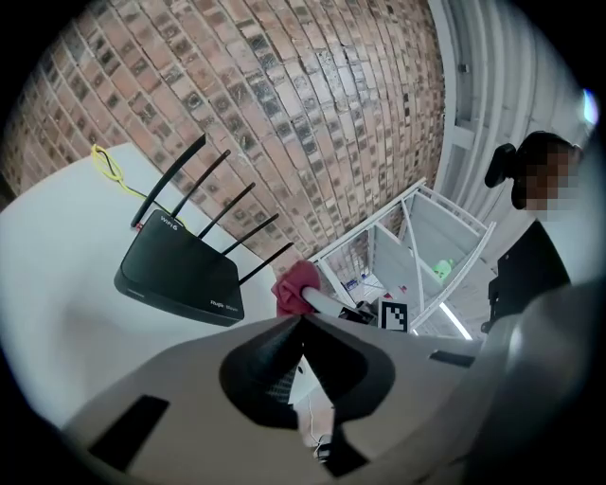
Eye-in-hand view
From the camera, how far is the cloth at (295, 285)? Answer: About 248 millimetres from the camera.
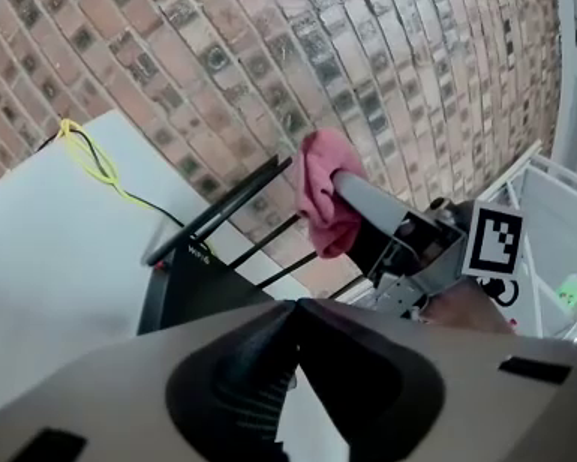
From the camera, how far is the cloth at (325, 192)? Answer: About 204 millimetres from the camera.
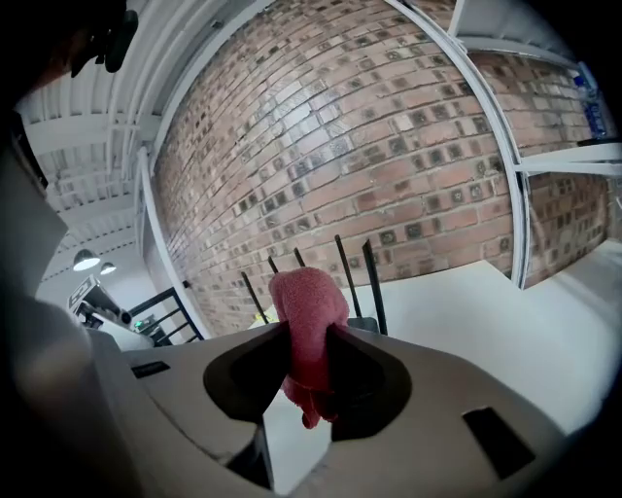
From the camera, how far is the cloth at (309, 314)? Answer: About 94 millimetres from the camera.
